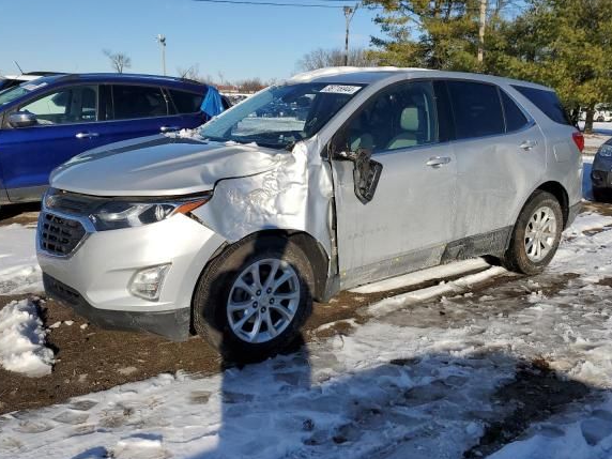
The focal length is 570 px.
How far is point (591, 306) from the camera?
177 inches

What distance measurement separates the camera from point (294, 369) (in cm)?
341

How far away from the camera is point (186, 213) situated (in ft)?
10.3

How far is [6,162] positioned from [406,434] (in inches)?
240

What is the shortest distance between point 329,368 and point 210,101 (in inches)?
224

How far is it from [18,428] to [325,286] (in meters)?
1.91

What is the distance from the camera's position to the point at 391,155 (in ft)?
13.1

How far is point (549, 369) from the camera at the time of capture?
3442 millimetres

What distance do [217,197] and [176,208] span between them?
248 mm

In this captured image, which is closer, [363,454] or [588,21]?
[363,454]

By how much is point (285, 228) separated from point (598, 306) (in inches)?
108

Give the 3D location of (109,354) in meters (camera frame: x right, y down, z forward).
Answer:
(-1.25, 0.80, 3.65)

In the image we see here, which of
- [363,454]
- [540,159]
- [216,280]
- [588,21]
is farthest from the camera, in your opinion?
[588,21]

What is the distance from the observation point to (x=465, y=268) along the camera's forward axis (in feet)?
18.2

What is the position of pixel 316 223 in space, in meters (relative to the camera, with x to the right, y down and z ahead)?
(0.06, -0.04, 3.59)

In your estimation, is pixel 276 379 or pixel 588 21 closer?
pixel 276 379

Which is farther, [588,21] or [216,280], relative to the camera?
[588,21]

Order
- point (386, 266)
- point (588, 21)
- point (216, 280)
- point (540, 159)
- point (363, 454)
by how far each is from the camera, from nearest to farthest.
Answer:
point (363, 454) → point (216, 280) → point (386, 266) → point (540, 159) → point (588, 21)

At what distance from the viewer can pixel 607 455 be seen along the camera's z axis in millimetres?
2610

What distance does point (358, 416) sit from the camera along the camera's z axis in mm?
2897

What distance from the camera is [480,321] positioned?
13.7ft

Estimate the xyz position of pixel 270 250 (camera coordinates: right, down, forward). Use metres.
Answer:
(-0.21, 0.13, 3.41)

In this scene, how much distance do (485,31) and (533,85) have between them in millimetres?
25662
